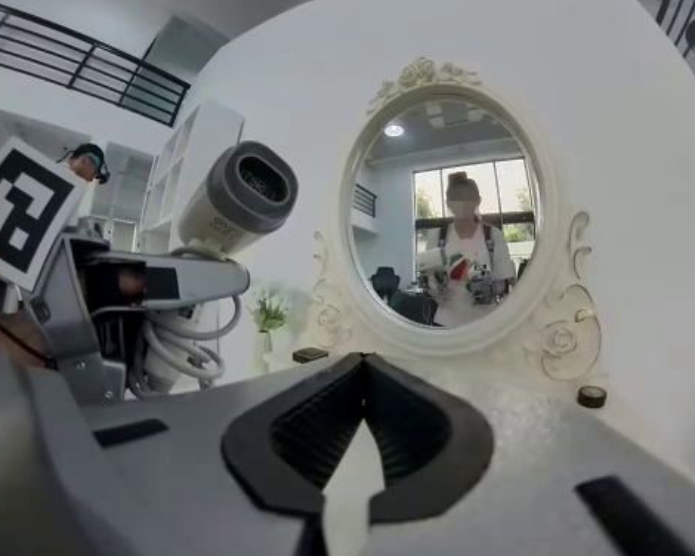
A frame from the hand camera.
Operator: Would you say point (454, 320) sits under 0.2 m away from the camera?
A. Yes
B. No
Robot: B
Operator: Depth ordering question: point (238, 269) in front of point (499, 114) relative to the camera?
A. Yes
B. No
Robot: A
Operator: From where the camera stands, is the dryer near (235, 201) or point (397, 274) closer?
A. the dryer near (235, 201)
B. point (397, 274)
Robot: A
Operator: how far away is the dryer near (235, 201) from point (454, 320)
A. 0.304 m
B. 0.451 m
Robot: B
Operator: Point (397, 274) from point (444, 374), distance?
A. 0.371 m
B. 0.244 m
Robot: B
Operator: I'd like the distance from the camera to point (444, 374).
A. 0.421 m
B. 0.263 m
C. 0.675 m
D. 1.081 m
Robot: A
